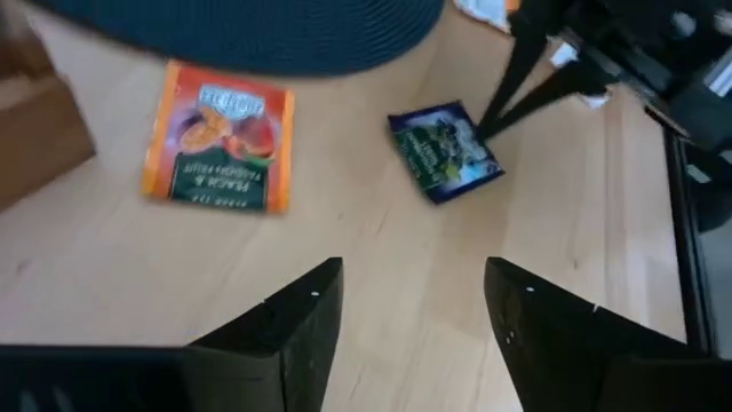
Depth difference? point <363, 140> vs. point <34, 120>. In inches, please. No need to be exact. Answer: 4
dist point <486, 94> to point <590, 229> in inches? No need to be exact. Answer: 5
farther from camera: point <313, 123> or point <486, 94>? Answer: point <486, 94>
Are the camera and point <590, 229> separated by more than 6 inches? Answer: Yes.
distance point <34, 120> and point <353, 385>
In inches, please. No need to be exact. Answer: 6
